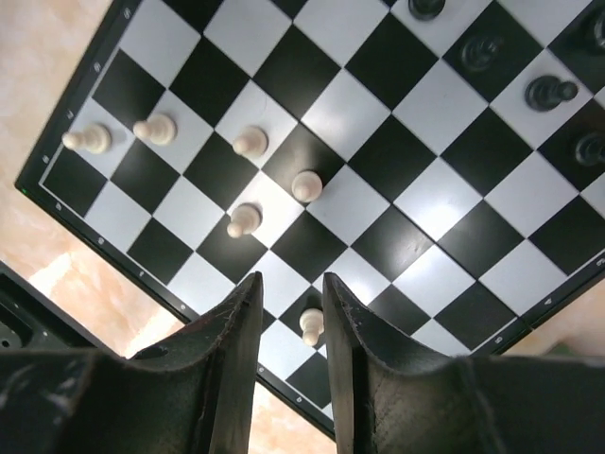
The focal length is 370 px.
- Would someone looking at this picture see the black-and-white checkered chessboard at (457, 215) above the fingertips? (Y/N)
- Y
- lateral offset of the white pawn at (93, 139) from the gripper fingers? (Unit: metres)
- Left: 0.107 metres
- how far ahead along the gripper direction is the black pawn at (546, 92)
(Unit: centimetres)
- 6.7 centimetres
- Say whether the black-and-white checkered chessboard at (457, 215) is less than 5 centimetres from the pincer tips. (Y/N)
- N
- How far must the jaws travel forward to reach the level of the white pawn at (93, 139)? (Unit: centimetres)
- 8.3 centimetres
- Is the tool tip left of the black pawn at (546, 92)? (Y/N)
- Y
